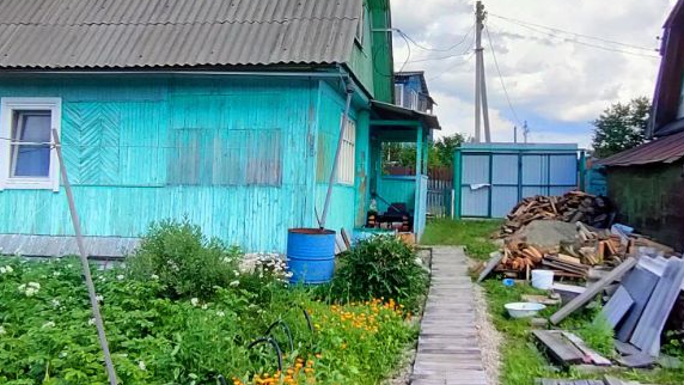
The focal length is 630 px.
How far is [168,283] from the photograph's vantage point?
649 cm

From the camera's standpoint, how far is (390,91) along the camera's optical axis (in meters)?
15.0

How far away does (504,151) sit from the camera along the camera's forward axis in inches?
716

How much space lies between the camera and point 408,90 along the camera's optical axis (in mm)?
25349

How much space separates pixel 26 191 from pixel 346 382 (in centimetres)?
631

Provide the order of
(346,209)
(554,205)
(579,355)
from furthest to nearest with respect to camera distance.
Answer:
(554,205), (346,209), (579,355)

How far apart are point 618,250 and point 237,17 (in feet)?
23.3

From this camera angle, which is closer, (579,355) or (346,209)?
(579,355)

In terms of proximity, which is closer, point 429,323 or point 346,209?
point 429,323

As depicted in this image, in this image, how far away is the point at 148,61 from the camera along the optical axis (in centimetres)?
858

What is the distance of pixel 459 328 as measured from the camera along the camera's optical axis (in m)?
6.71

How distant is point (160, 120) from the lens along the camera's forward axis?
8789 millimetres

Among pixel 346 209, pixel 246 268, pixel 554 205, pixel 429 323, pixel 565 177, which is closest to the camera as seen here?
pixel 429 323

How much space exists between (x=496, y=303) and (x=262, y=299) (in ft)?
10.8

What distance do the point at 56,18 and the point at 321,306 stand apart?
6300mm

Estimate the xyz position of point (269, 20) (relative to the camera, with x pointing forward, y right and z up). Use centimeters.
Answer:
(901, -102, 249)

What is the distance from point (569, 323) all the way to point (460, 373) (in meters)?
2.24

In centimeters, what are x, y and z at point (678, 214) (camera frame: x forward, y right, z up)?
(998, 552, -35)

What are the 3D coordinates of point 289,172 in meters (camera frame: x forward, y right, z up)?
(8.47, -0.67, 0.28)

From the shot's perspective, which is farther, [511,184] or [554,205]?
[511,184]

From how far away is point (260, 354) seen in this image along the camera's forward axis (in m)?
4.87

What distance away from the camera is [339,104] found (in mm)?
9444

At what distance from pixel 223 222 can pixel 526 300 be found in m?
4.18
